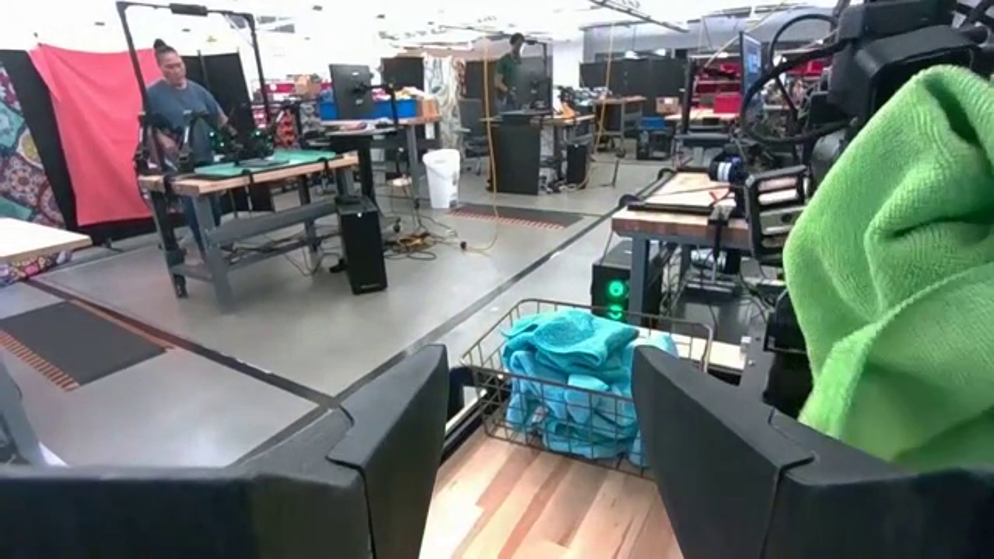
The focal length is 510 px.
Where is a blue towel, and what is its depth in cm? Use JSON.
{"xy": [567, 348], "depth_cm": 59.8}
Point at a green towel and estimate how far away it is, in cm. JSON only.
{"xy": [889, 253], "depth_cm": 19.1}
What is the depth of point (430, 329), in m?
2.98
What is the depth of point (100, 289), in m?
3.82
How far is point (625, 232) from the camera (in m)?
1.82
